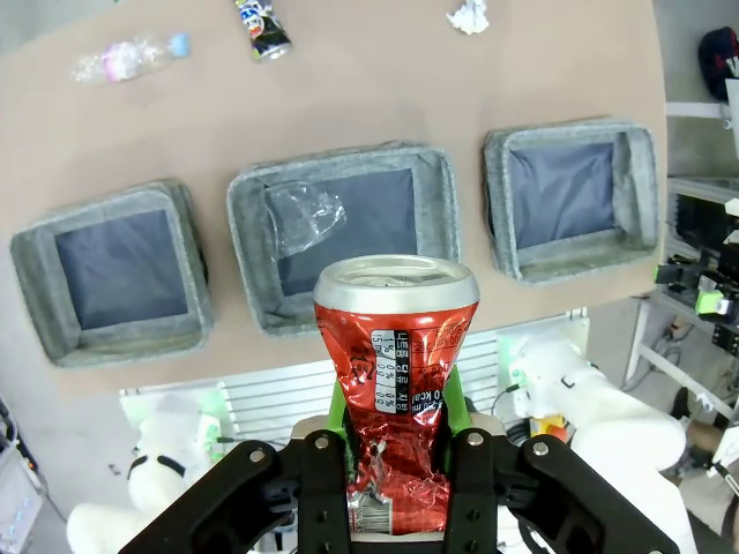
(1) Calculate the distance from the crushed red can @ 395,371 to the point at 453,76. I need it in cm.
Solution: about 55.2 cm
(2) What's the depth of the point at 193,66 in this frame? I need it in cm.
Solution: about 48.2 cm
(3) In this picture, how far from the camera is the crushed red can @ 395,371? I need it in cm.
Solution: about 11.0 cm
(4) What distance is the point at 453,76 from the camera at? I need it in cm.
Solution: about 54.6 cm
